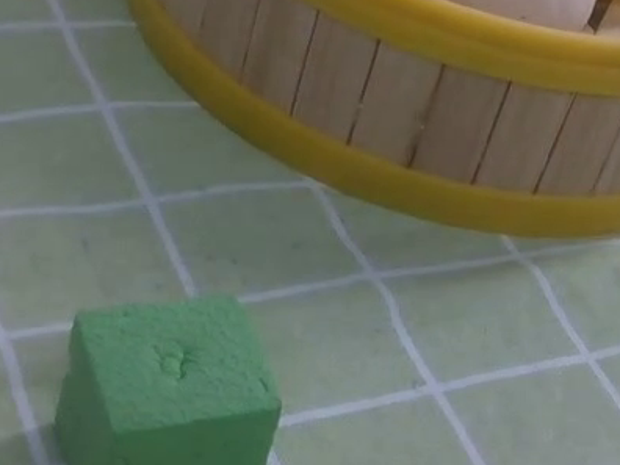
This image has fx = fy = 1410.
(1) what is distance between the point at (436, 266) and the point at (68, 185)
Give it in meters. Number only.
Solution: 0.099
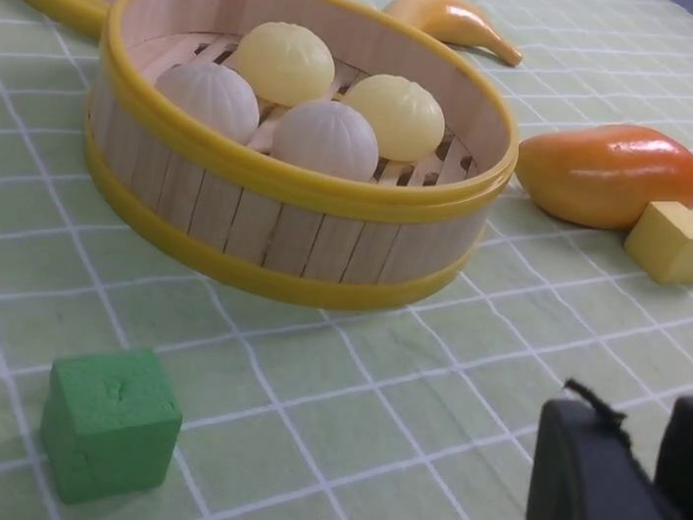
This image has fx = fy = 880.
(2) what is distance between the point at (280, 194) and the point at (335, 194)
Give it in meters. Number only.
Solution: 0.023
